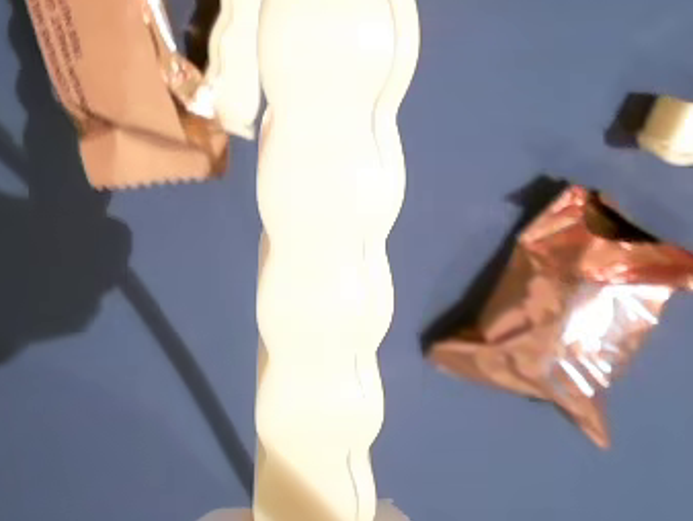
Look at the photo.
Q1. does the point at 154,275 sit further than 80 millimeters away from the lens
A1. yes

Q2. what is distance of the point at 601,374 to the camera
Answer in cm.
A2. 19.1 centimeters or so.

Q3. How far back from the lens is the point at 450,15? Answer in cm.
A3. The point at 450,15 sits about 18.1 centimeters away.

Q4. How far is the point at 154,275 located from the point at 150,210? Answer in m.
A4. It comes to 0.018 meters.

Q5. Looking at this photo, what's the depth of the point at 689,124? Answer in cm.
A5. 18.3 centimeters from the camera.

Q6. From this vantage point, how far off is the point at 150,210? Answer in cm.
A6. The point at 150,210 sits about 18.3 centimeters away.

